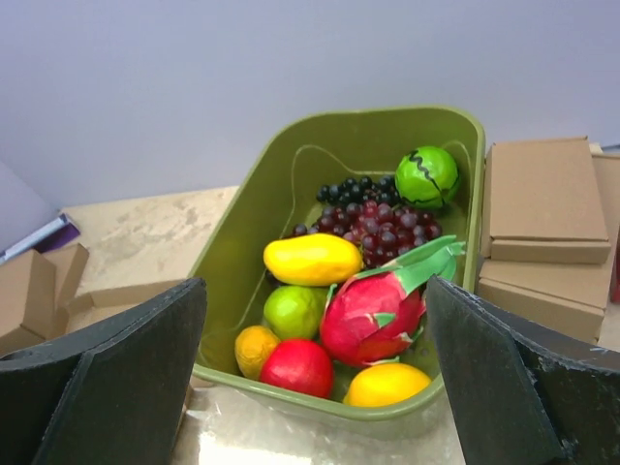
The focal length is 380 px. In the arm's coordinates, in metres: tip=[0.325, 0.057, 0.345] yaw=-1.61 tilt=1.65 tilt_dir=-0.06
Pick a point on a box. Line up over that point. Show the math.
Box: at (543, 217)
Spot straight below the gripper: (382, 420)
Gap right in the image ≈ 0.153 m
Gap up in the image ≈ 0.139 m
Image right, in the arm's axes = (cos(yaw), sin(yaw)) = (cos(-1.61), sin(-1.61)) = (-0.039, -0.999)
Image up, in the arm's axes = (-sin(yaw), cos(yaw)) = (0.999, -0.039)
Move = gap right · image right + gap up · image up = 0.153 · (-0.039, -0.999) + 0.139 · (0.999, -0.039) = (0.133, -0.158) m
Goal = tip + move = (0.325, 0.057) + (0.133, -0.158) = (0.458, -0.101) m
Length of the move = √(0.133² + (-0.158)²) = 0.207 m
Lined up to begin with (within 0.02 m)? 0.207 ≥ 0.02, so no
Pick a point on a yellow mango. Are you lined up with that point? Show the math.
Yellow mango: at (317, 259)
Spot straight below the gripper: (382, 420)
Gap right in the image ≈ -0.062 m
Gap up in the image ≈ 0.201 m
Image right, in the arm's axes = (cos(yaw), sin(yaw)) = (cos(-1.61), sin(-1.61)) = (-0.039, -0.999)
Image up, in the arm's axes = (-sin(yaw), cos(yaw)) = (0.999, -0.039)
Move = gap right · image right + gap up · image up = -0.062 · (-0.039, -0.999) + 0.201 · (0.999, -0.039) = (0.203, 0.054) m
Goal = tip + move = (0.325, 0.057) + (0.203, 0.054) = (0.528, 0.111) m
Length of the move = √(0.203² + 0.054²) = 0.210 m
Lined up (within 0.02 m)? 0.210 ≥ 0.02, so no
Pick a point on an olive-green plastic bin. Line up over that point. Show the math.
Olive-green plastic bin: at (327, 147)
Spot straight below the gripper: (382, 420)
Gap right in the image ≈ -0.041 m
Gap up in the image ≈ 0.397 m
Image right, in the arm's axes = (cos(yaw), sin(yaw)) = (cos(-1.61), sin(-1.61)) = (-0.039, -0.999)
Image up, in the arm's axes = (-sin(yaw), cos(yaw)) = (0.999, -0.039)
Move = gap right · image right + gap up · image up = -0.041 · (-0.039, -0.999) + 0.397 · (0.999, -0.039) = (0.398, 0.025) m
Goal = tip + move = (0.325, 0.057) + (0.398, 0.025) = (0.723, 0.082) m
Length of the move = √(0.398² + 0.025²) = 0.399 m
Lined up to begin with (within 0.02 m)? 0.399 ≥ 0.02, so no
